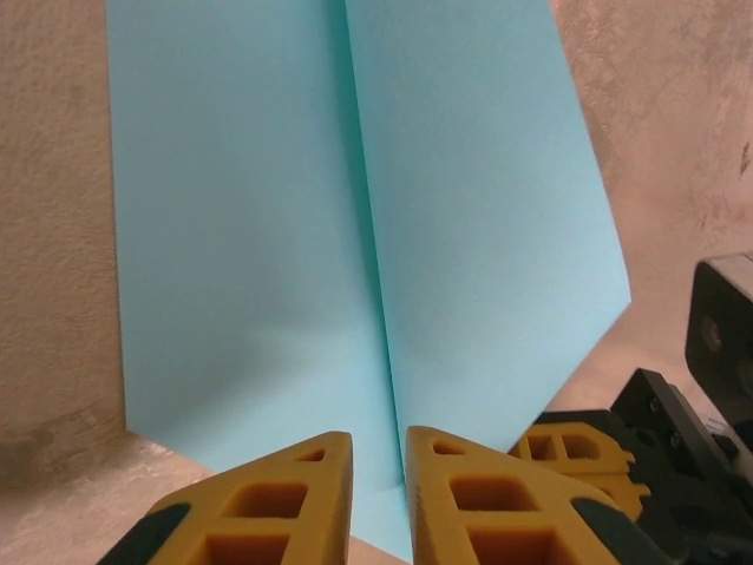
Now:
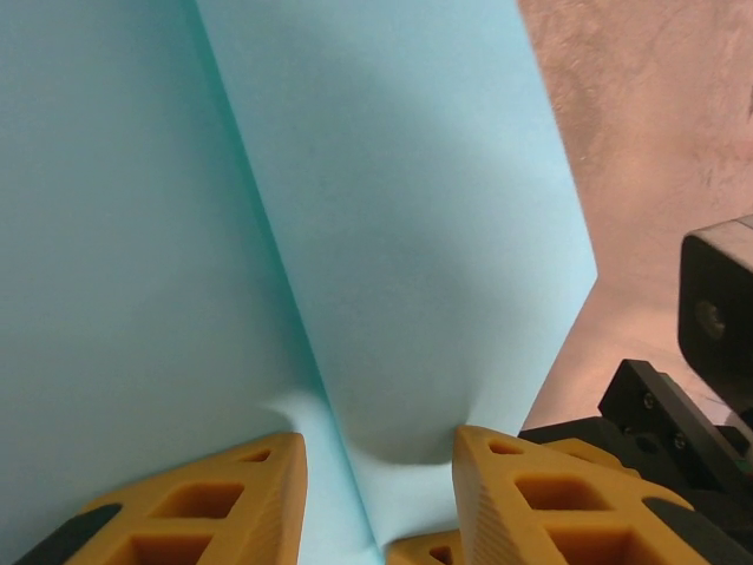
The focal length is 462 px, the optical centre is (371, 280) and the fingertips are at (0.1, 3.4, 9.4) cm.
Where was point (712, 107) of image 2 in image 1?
[706, 160]
